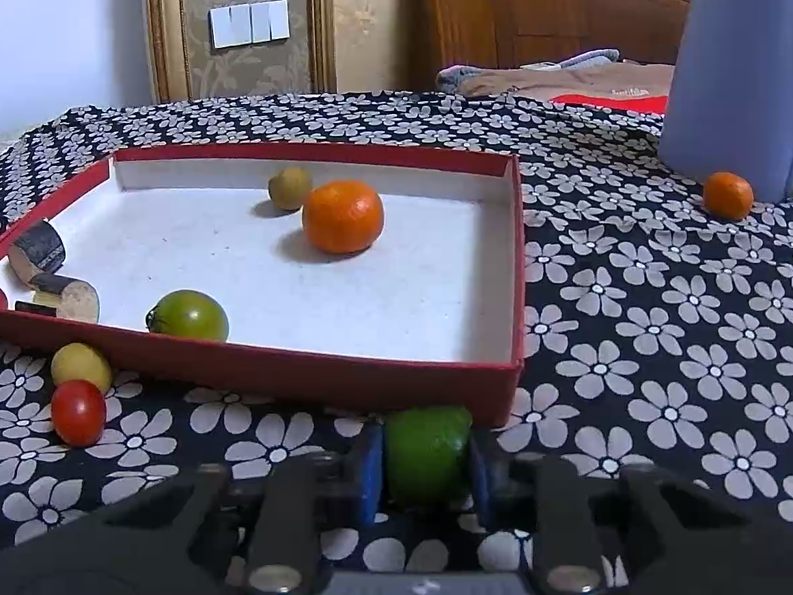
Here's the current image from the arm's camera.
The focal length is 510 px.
Put a dot at the midpoint of the small fruit located at (343, 214) and the cherry tomato located at (77, 402): is the small fruit located at (343, 214) to the dot's left or right?

right

From which side should air be blown at the cherry tomato located at (77, 402) to move it away from the photo's middle, right or left?

right

To line the green lime-like fruit located at (184, 312) up horizontally with the small fruit located at (343, 214) in the image, which way should it not slide, left or right?

left

If this photo were placed immediately to the right of another photo, would the green lime-like fruit located at (184, 312) be closer to the join than to this photo's outer edge?

yes

If a lamp at the camera lit two equally pale objects, which would get more light, the small fruit located at (343, 214) or the cherry tomato located at (77, 402)?

the cherry tomato

Printing this photo line by line beginning at the top, would the small fruit located at (343, 214) start printing earlier than the green lime-like fruit located at (184, 312)?

yes

